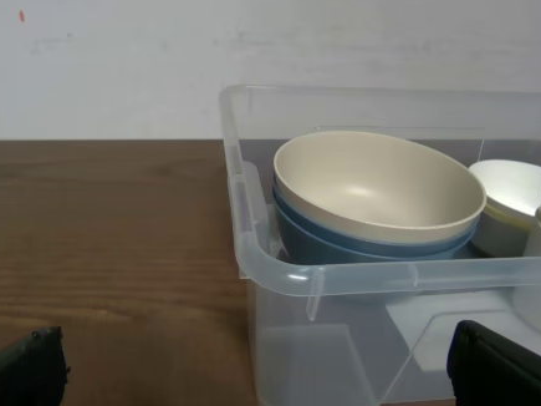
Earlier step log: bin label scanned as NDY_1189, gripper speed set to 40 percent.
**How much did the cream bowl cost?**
Can't tell from the photo.

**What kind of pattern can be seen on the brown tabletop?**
The tabletop has a dark wood-grain pattern.

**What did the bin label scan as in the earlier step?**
The bin label scanned as NDY_1189.

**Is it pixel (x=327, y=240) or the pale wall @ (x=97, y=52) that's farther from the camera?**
It would be the pale wall @ (x=97, y=52).

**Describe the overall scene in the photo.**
A clear plastic bin sits on a brown wooden surface in front of a pale wall. Inside it are a stack of bowls, with a cream one on top of blue ones, and some white items to the right. Dark gripper parts show at the lower corners.

